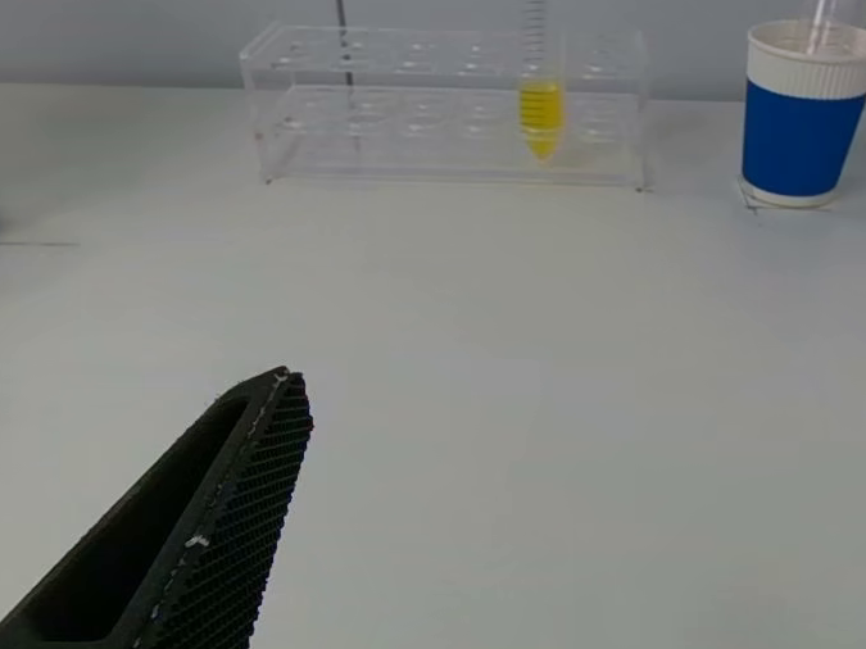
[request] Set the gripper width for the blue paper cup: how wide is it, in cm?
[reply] 6.3
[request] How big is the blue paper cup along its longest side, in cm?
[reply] 8.9
